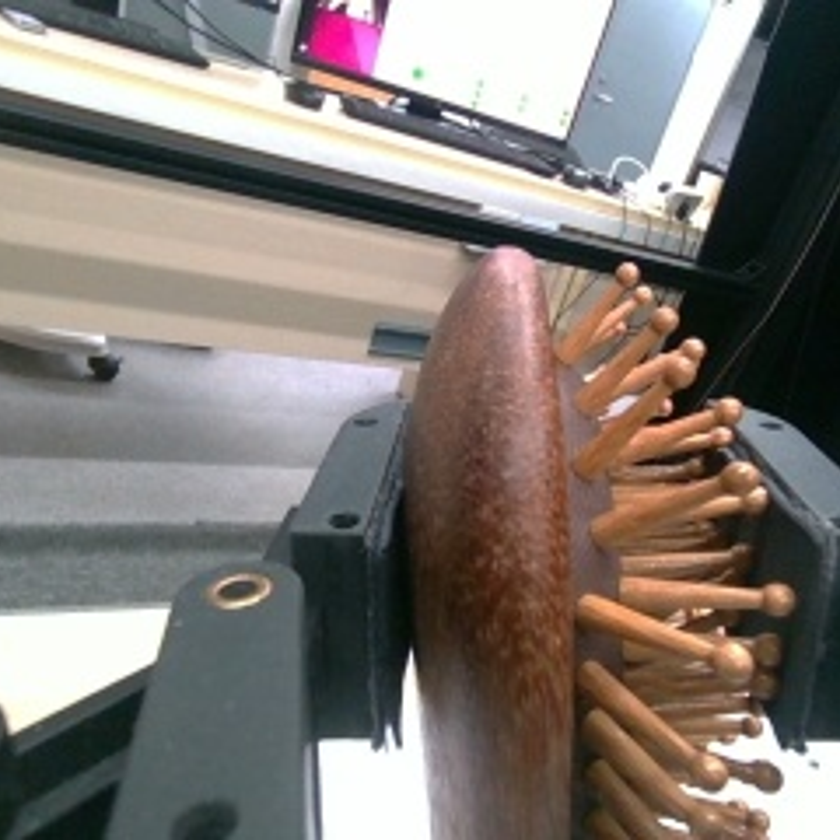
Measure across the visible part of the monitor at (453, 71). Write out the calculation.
Actual size ≈ 57.0 cm
Endpoints: (327, 71), (589, 71)
Size in the image = 589 - 327 = 262 px
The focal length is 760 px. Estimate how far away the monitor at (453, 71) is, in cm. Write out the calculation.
Depth = focal length * actual size / size in the image = 760 * 57.0 / 262 = 165.3 cm
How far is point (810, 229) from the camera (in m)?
1.251
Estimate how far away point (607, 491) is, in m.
0.104
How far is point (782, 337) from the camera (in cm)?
133.3
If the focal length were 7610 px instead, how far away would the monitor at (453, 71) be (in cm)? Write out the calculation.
Depth = focal length * actual size / size in the image = 7610 * 57.0 / 262 = 1655.6 cm
